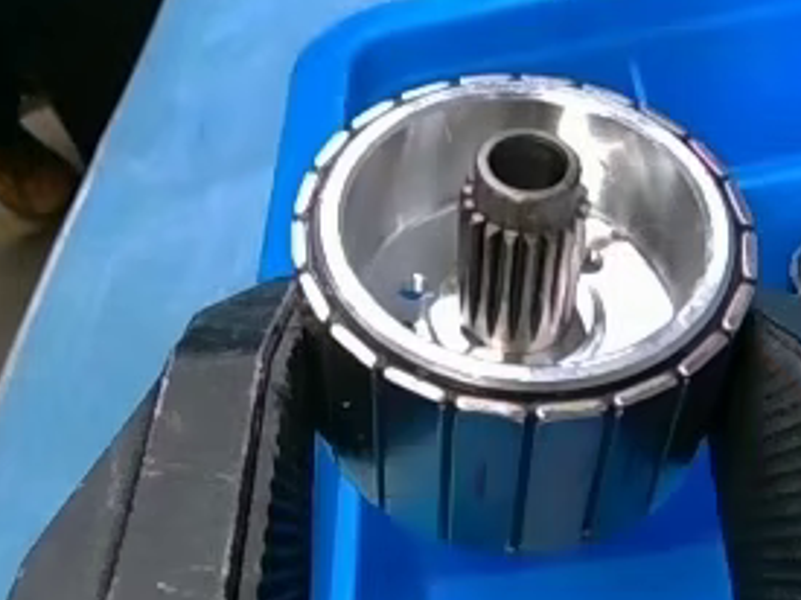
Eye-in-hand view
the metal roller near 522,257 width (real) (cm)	3.3
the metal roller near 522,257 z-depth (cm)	8.3
